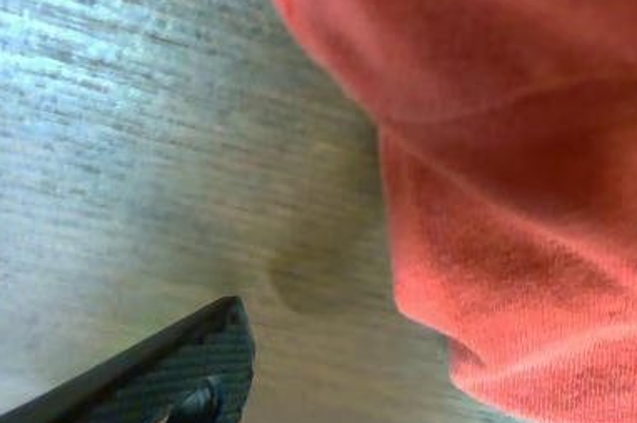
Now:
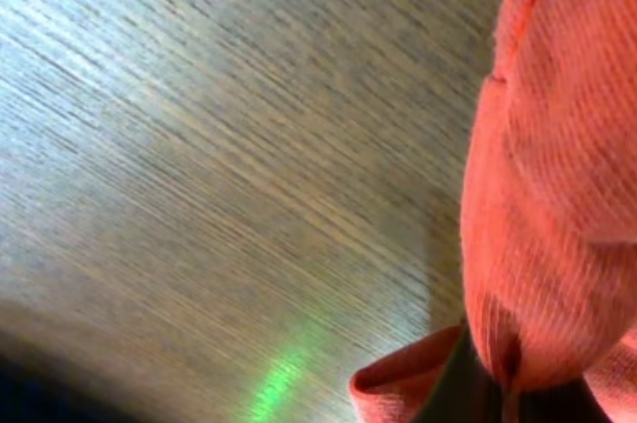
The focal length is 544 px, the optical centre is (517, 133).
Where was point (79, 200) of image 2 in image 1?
out of view
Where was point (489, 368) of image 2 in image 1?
on the gripper
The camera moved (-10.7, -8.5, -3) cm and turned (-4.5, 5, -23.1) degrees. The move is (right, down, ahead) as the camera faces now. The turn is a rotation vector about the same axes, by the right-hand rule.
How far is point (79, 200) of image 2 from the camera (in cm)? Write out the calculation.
In image 1: out of view, so can't triangulate
Depth ≈ 10.8 cm
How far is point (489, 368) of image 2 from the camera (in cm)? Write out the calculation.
In image 1: it moves with the camera, so can't triangulate
Depth ≈ 6.8 cm
